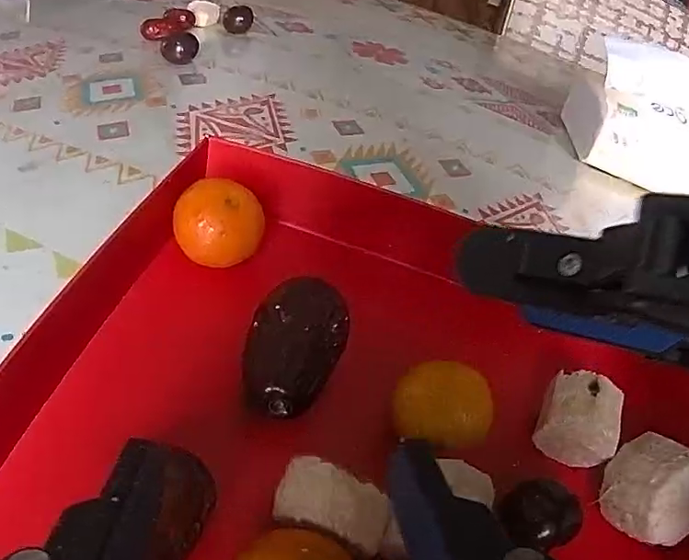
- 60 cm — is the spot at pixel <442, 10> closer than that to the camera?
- No.
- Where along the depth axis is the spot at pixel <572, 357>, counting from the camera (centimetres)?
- 23.9 cm.
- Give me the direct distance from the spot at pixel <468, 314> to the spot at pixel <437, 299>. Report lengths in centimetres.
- 1.5 cm.
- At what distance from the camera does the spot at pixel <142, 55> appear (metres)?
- 0.381 m.
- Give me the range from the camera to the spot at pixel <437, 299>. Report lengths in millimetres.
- 245 mm.
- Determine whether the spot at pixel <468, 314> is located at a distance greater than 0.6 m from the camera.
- No.
